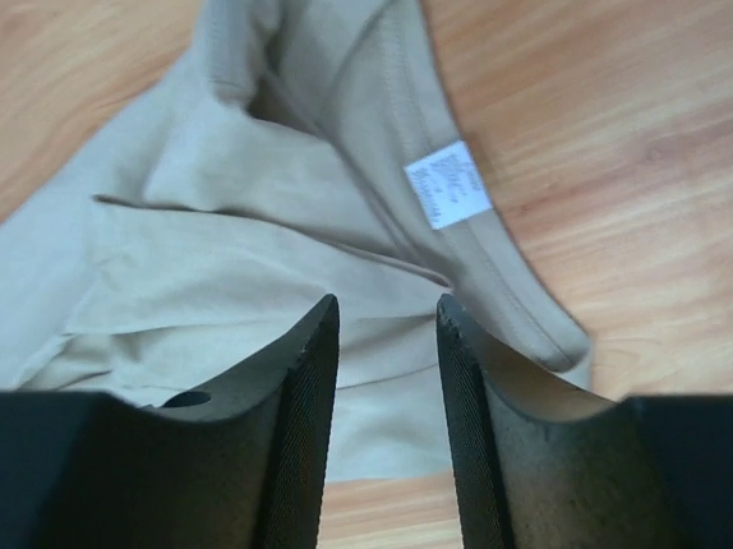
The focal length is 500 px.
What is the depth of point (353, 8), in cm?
20.0
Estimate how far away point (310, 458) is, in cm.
9.3
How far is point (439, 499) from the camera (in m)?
0.273
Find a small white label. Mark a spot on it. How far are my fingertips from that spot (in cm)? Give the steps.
Where the fingertips would meet: pixel (387, 308), depth: about 14.9 cm
Small white label: pixel (446, 181), depth: about 21.3 cm
Forward = object depth - fingertip depth = 21.3 - 14.9 = 6.4 cm
Right of the fingertips: about 2.5 cm
Down from the fingertips: about -4.5 cm
Distance = sqrt(forward^2 + right^2 + down^2) = sqrt(6.4^2 + 2.5^2 + (-4.5)^2) = 8.2 cm
